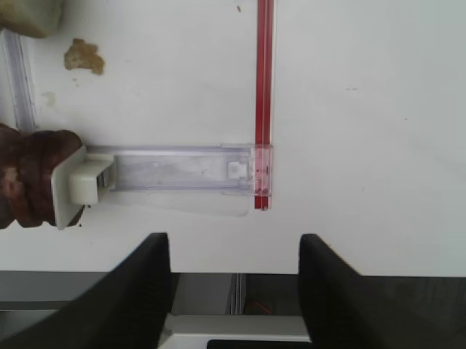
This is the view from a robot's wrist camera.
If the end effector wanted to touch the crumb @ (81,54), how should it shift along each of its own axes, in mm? 99mm left; 54mm up; 146mm forward
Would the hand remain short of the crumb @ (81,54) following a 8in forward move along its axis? No
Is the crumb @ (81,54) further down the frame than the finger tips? No
